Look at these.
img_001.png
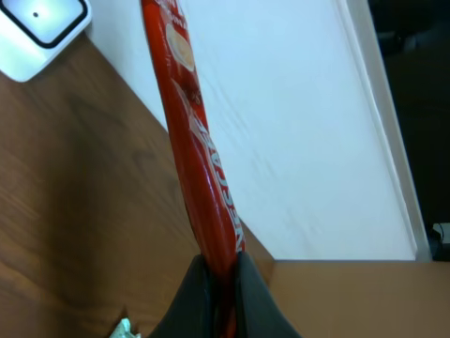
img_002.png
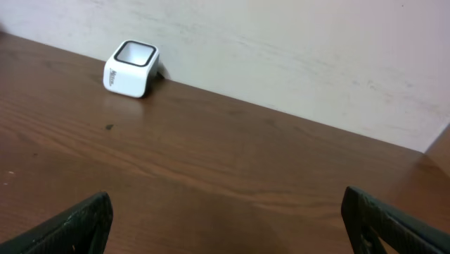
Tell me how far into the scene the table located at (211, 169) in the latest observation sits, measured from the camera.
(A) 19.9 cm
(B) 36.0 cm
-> B
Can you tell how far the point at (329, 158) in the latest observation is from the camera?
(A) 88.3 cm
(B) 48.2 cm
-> B
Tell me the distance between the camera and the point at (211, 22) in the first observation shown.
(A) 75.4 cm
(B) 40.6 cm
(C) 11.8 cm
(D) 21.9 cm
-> B
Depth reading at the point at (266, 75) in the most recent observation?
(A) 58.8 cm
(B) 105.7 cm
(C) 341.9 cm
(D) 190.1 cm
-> A
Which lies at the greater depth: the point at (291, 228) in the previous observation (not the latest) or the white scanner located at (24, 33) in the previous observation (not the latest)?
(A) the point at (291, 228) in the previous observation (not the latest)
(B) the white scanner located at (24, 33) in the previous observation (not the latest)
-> A
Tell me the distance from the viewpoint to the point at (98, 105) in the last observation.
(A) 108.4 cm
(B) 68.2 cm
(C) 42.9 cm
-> C
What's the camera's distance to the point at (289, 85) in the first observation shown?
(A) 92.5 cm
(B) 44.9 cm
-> B
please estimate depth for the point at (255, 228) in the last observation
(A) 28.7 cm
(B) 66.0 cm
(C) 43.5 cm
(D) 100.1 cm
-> A
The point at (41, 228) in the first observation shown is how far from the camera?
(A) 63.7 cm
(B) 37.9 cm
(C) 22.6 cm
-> B
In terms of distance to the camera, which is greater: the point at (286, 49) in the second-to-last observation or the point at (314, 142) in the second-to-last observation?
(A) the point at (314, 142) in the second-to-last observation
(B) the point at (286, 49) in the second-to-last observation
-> A
